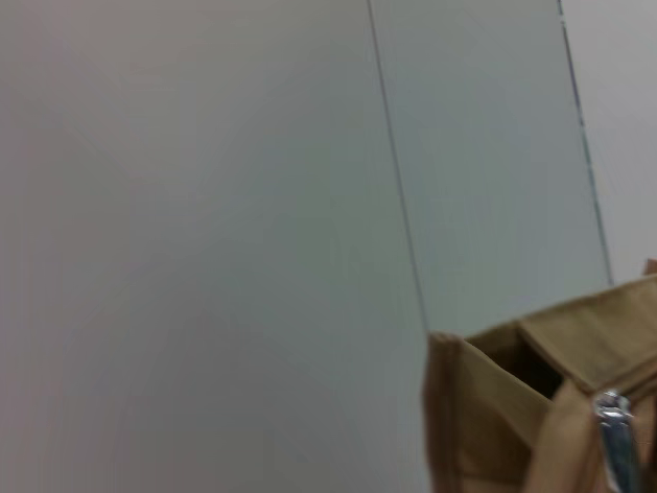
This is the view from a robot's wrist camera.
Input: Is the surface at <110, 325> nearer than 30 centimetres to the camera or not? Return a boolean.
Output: false
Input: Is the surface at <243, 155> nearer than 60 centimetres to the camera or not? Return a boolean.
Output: true
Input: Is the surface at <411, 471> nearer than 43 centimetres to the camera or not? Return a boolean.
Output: false
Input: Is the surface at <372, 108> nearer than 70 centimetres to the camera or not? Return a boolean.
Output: true
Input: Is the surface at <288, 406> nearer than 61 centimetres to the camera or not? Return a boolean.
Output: true
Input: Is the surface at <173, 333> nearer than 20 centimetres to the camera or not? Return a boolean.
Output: false
